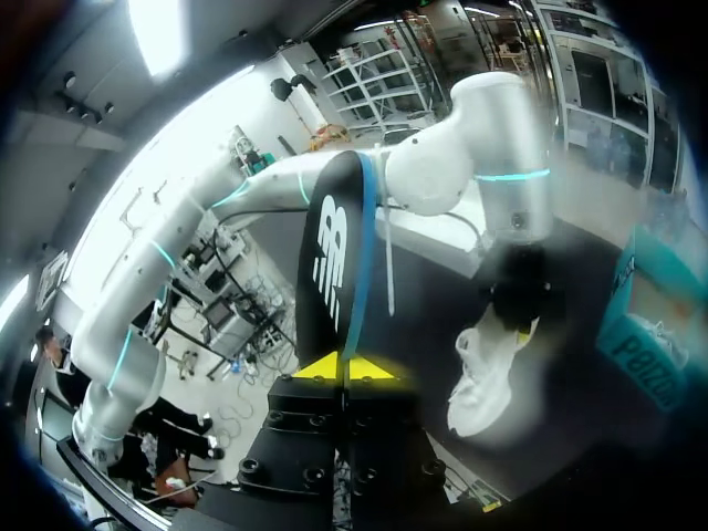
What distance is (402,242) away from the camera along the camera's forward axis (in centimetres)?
72.4

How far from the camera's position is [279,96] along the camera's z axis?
11.366 feet

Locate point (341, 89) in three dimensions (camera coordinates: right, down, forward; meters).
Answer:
(-0.111, -3.604, 3.703)

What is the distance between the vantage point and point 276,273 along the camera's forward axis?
2373mm

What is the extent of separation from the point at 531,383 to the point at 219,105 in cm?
507.9

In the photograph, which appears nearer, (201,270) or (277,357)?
(277,357)

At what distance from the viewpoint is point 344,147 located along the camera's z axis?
13.699 feet

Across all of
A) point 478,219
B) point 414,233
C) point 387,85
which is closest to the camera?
point 478,219

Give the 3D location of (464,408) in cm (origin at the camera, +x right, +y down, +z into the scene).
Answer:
(19.2, 23.0, 29.7)

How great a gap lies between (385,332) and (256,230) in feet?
3.901

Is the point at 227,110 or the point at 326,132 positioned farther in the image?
the point at 326,132

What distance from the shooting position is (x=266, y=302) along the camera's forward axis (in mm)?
2063

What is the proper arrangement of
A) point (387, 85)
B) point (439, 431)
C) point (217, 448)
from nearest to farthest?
point (439, 431), point (217, 448), point (387, 85)

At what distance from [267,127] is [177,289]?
3.714 metres

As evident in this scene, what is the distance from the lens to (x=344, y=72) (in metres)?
3.505

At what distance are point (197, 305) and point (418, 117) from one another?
11.283ft

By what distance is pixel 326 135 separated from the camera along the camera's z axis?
4601 millimetres

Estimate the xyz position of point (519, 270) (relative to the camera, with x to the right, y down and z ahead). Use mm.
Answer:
(218, 3, 237)

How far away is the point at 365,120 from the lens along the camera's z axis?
14.434 feet

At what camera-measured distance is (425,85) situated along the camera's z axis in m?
2.502

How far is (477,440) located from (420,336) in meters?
0.293

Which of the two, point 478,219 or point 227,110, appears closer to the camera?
point 478,219

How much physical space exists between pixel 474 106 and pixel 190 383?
303.9cm
